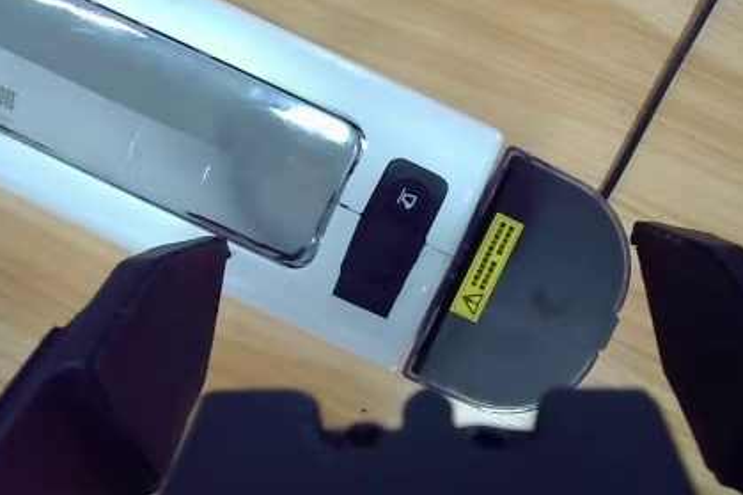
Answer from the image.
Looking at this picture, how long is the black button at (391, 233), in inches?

About 1.9 in.

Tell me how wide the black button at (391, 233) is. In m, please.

0.021 m, roughly.

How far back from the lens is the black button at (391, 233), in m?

Estimated at 0.162 m.

